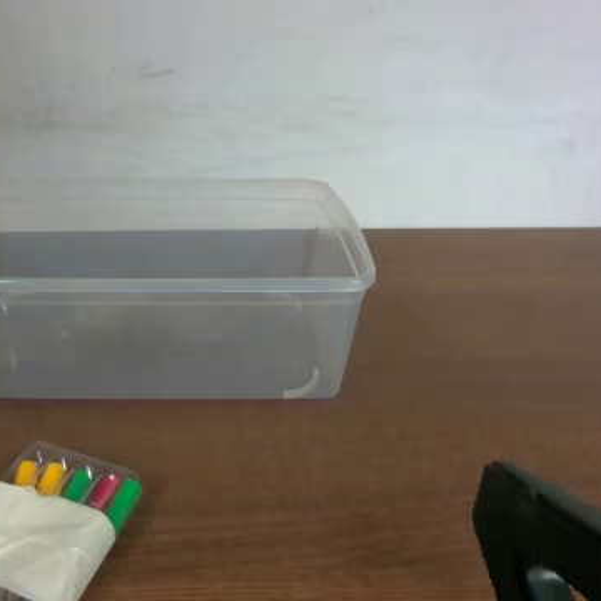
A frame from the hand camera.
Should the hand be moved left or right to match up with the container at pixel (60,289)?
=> left
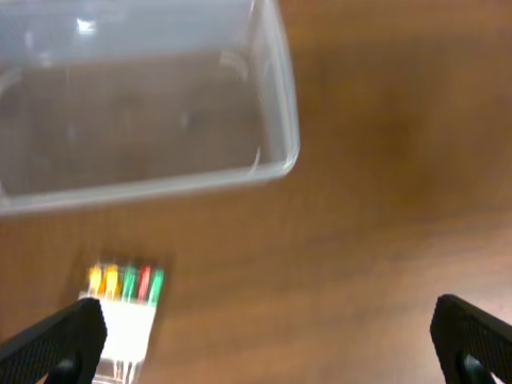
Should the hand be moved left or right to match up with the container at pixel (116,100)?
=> left
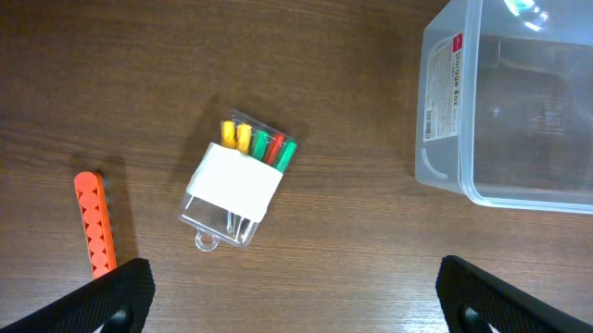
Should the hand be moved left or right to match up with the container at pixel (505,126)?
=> right
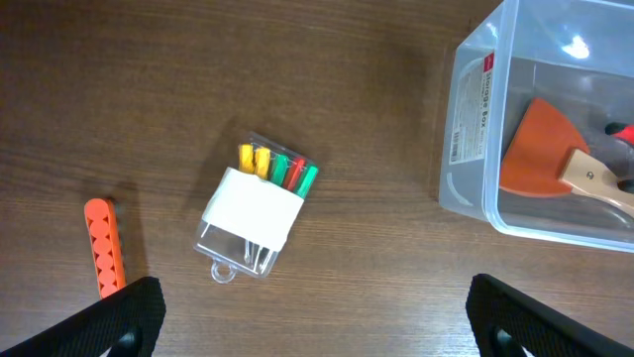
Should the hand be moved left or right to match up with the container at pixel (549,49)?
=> right
